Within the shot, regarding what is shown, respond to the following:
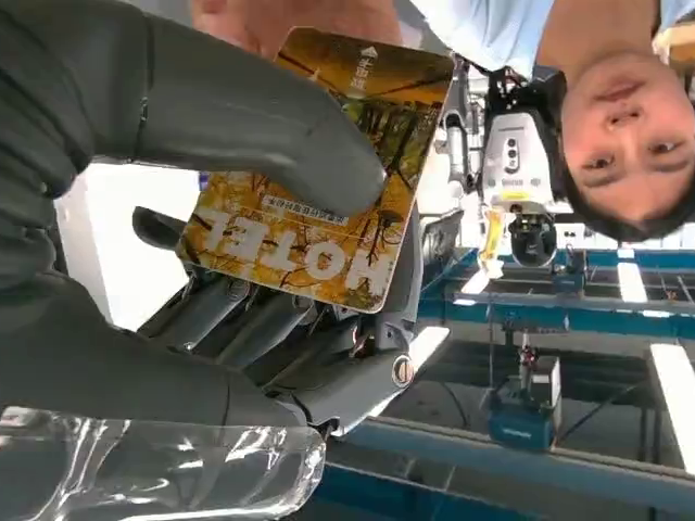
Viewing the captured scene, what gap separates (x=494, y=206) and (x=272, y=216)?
75.85 inches

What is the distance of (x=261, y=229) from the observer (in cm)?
12.2

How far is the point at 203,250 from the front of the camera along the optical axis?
12.4 cm

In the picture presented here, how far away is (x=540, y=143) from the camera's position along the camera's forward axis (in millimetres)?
1750

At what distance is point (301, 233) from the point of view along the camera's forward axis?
0.393 feet

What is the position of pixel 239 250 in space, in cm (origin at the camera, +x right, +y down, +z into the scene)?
(-2.7, -0.3, 12.2)

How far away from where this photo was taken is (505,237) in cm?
209.8

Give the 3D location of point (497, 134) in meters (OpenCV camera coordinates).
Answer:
(0.597, -0.501, 1.828)

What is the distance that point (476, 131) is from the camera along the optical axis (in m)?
2.002

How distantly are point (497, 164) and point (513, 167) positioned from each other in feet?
0.207

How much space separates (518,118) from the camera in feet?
5.795

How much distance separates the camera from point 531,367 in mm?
2029

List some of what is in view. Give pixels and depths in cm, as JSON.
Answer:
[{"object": "yellow card", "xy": [294, 241], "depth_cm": 12.0}]
